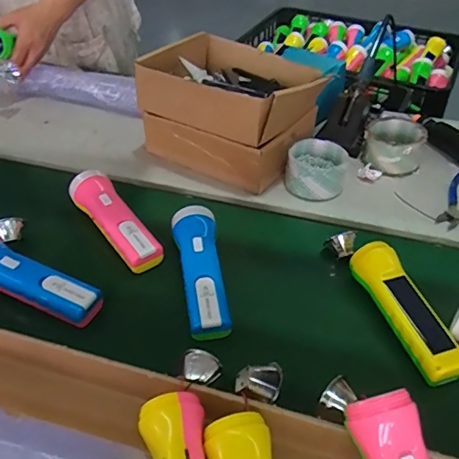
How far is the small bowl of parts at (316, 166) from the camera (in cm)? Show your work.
Endpoints: (285, 170), (346, 170)
Actual span ≈ 8.7 cm
Span in the image = 346 − 285 = 61 px
Focal length ≈ 490 px
Depth = focal length × actual span ÷ span in the image = 490 × 8.7 ÷ 61 = 69.9 cm
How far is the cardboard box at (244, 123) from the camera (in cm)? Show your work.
Endpoints: (135, 65), (313, 130)
Actual span ≈ 28.1 cm
Span in the image = √((313 − 135)² + (130 − 65)²) = 189 px
Depth = focal length × actual span ÷ span in the image = 490 × 28.1 ÷ 189 = 72.9 cm
